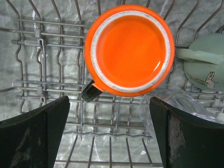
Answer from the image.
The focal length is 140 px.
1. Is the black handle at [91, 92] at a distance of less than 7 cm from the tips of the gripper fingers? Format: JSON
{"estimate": true}
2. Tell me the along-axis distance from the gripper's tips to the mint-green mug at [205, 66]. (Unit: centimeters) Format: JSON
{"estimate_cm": 4.6}
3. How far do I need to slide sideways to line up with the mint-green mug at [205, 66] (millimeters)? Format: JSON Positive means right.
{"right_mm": 120}
